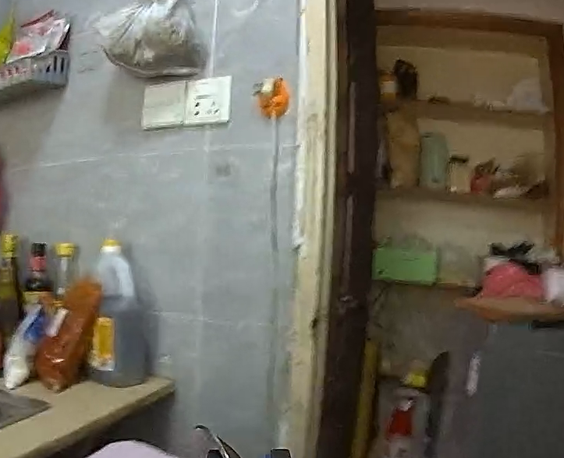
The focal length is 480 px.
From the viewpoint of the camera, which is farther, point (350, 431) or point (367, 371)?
point (367, 371)

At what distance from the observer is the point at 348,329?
1.441m

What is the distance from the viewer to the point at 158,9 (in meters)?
0.782

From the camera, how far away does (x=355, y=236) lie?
5.029 feet

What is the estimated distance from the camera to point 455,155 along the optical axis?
1983mm

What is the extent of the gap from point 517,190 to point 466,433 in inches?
45.77

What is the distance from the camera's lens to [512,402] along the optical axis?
0.975 metres

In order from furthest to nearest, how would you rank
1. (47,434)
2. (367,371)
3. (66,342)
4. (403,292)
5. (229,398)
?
(403,292) > (367,371) > (229,398) > (66,342) > (47,434)

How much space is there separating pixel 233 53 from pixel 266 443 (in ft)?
2.279

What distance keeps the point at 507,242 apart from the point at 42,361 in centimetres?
180.9

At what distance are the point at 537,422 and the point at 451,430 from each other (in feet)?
1.152

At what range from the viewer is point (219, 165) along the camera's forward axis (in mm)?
819

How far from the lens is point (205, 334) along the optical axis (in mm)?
812

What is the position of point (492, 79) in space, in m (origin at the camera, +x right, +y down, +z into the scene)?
(0.938, -0.712, 1.951)

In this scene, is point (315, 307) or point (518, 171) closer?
point (315, 307)

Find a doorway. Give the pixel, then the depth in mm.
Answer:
(480,209), 1941 mm

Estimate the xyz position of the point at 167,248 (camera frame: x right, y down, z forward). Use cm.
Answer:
(-20.2, 3.1, 83.8)

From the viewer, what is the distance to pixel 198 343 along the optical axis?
2.668ft
